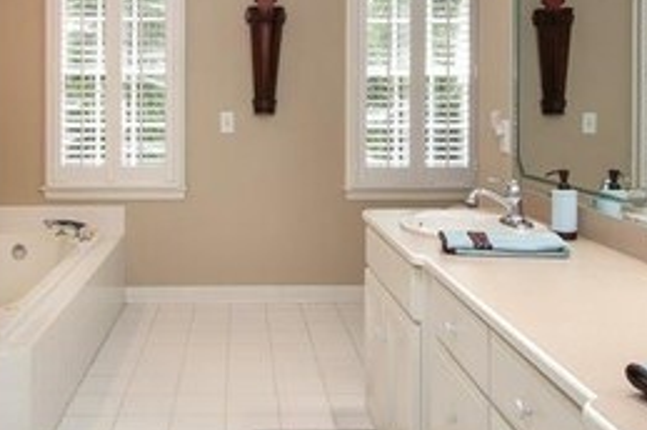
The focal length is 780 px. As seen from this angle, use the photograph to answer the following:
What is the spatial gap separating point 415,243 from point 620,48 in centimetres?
80

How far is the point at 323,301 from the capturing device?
5014mm

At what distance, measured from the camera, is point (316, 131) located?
4904mm

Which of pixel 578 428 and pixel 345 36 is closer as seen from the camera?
pixel 578 428

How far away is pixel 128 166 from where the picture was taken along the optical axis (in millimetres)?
4798

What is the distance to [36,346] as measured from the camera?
2.69 metres

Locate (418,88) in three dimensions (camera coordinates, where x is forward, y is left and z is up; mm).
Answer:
(4866, -593, 803)

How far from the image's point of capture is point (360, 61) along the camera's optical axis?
483 cm

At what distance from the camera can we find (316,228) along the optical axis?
4984 millimetres

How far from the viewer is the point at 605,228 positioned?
91.6 inches

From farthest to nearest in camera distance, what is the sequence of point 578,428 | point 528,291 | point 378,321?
point 378,321, point 528,291, point 578,428

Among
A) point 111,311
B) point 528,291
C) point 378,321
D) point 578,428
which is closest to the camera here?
point 578,428

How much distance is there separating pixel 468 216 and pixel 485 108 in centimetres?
63

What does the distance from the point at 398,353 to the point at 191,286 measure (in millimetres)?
2768

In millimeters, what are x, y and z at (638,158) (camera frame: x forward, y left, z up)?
(2145, -857, 158)

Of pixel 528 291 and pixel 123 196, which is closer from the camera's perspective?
pixel 528 291

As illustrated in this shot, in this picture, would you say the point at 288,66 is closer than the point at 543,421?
No

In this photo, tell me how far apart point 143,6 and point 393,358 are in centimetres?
313

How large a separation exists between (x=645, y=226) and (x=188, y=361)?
2.46 m

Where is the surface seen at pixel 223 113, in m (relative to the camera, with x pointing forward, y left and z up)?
(4.83, 0.63, 0.64)

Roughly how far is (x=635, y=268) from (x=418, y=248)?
573mm

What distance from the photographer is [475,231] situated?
7.69 feet

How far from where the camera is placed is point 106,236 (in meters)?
4.66
